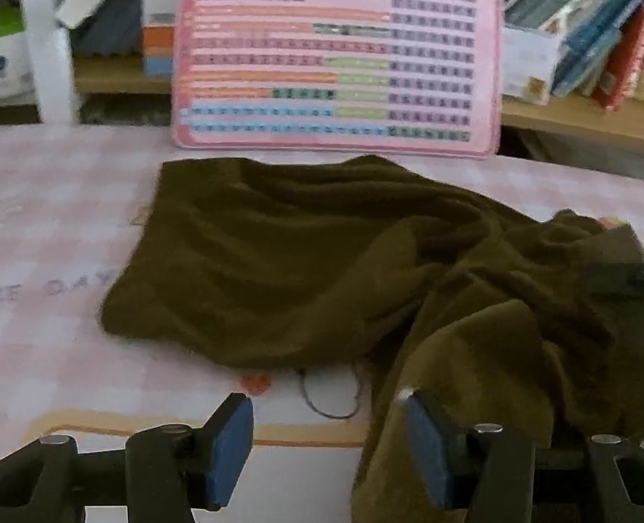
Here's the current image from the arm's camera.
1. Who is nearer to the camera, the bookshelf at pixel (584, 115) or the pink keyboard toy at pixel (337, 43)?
The pink keyboard toy is in front.
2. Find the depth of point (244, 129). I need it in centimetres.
It's roughly 48.5 centimeters from the lens.
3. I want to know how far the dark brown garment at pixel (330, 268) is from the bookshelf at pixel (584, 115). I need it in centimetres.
Looks like 39.2 centimeters.
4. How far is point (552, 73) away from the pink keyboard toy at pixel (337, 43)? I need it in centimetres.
Around 24.1 centimeters, point to point.
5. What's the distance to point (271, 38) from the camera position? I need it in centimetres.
Approximately 46.7 centimeters.
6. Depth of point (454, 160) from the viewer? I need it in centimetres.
Looks like 50.8 centimeters.
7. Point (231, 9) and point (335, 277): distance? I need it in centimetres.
The distance is about 28.5 centimeters.
